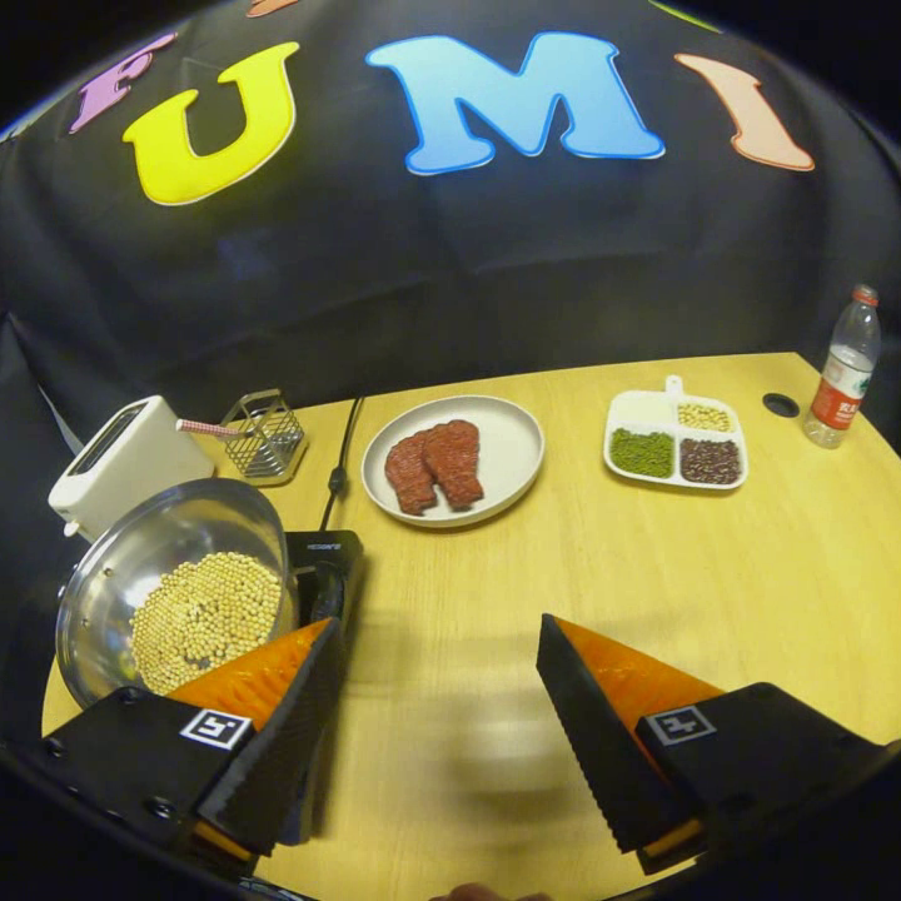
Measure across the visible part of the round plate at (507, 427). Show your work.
Real size ≈ 21.1 cm
Opposite edges: (362, 484), (543, 439)
Size in pixels = √((543 - 362)² + (484 - 439)²) = 187 px
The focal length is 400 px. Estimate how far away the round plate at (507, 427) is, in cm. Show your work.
Depth = focal length · real size / size in pixels = 400 · 21.1 / 187 = 45.1 cm
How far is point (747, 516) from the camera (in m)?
0.307
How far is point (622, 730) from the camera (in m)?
0.069
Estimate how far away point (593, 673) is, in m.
0.099
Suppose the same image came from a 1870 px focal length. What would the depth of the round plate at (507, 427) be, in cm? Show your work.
Depth = focal length · real size / size in pixels = 1870 · 21.1 / 187 = 211.0 cm
